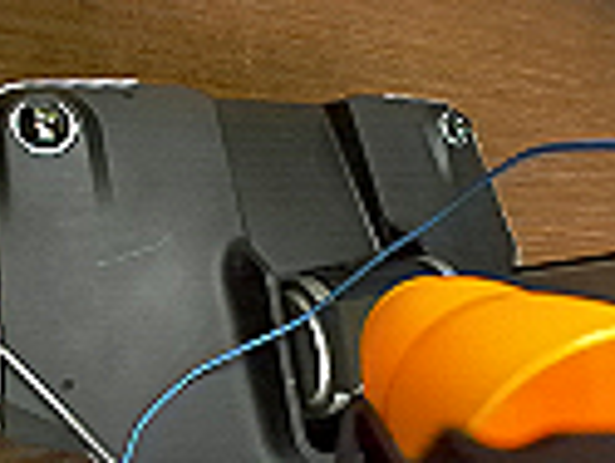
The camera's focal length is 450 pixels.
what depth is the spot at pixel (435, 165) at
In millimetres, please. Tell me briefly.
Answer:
The spot at pixel (435, 165) is at a depth of 640 mm.
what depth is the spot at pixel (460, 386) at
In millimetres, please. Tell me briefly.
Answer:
The spot at pixel (460, 386) is at a depth of 122 mm.
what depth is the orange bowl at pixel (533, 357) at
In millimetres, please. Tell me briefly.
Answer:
The orange bowl at pixel (533, 357) is at a depth of 113 mm.
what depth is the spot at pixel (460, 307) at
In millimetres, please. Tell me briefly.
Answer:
The spot at pixel (460, 307) is at a depth of 149 mm.
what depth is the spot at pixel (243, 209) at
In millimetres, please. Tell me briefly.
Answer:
The spot at pixel (243, 209) is at a depth of 515 mm.
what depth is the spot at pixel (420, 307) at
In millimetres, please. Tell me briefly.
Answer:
The spot at pixel (420, 307) is at a depth of 163 mm.
